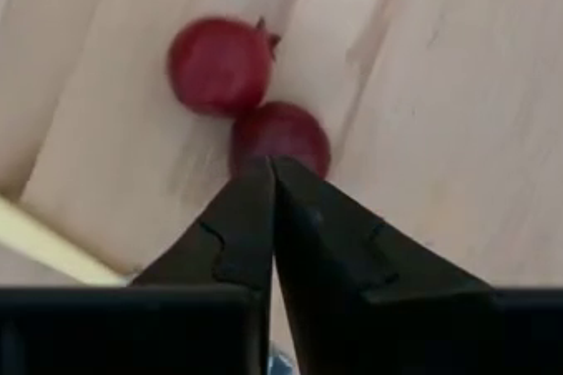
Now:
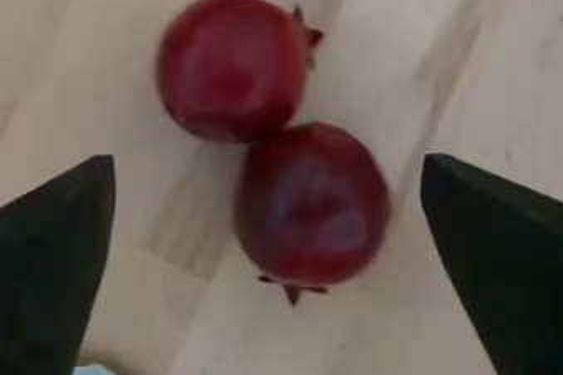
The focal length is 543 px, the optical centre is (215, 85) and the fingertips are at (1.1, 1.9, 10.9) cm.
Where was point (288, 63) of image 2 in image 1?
[257, 65]
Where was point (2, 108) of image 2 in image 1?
[50, 99]
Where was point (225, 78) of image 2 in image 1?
[214, 78]
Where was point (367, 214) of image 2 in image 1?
[317, 160]
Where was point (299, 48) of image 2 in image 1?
[264, 53]
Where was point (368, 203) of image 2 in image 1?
[317, 153]
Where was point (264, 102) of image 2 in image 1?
[242, 92]
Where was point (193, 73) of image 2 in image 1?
[192, 76]
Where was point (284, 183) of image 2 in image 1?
[260, 144]
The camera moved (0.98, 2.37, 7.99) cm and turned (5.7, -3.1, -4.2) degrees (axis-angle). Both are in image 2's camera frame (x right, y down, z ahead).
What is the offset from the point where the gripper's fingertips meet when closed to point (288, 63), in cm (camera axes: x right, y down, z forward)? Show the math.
Same point in image 1: (257, 65)
Lens distortion: small
With the camera's turn undone = (257, 65) rotated by (-5.7, 3.1, 4.2) degrees = (286, 123)
Parallax in y = 123 − 63 = 60 px
Pixels from centre = 123 − 85 = 38 px
Depth = (focal length × move down − pixels from centre × move ahead) / parallax = (543 × 2.37 − 38 × 7.99) / 60 = (1286.91 − 303.62) / 60 = 983.29 / 60 = 16.4 cm
Right of the camera = (x − centre x) × depth / focal length = (288 − 215) × 16.4 / 543 = 2.2 cm
Down from the camera = (y − centre y) × depth / focal length = (63 − 85) × 16.4 / 543 = -0.7 cm
From the fingertips = (right, down, depth) − fingertips = (2.2, -0.7, 16.4) − (1.1, 1.9, 10.9) = (1.1, -2.6, 5.5) cm
Between the fingers? no
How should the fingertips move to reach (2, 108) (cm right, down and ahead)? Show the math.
Same point in image 1: (50, 99)
Lens distortion: small
With the camera's turn undone = (50, 99) rotated by (-5.7, 3.1, 4.2) degrees = (78, 142)
Parallax in x = 78 − 2 = 76 px
Pixels from centre = 78 − 215 = -137 px
Depth = (focal length × move right − pixels from centre × move ahead) / parallax = (543 × 0.98 − (-137) × 7.99) / 76 = (532.14 − (-1094.63)) / 76 = 1626.77 / 76 = 21.4 cm
Right of the camera = (x − centre x) × depth / focal length = (2 − 215) × 21.4 / 543 = -8.4 cm
Down from the camera = (y − centre y) × depth / focal length = (108 − 85) × 21.4 / 543 = 0.9 cm
From the fingertips = (right, down, depth) − fingertips = (-8.4, 0.9, 21.4) − (1.1, 1.9, 10.9) = (-9.5, -1.0, 10.5) cm
Between the fingers? no
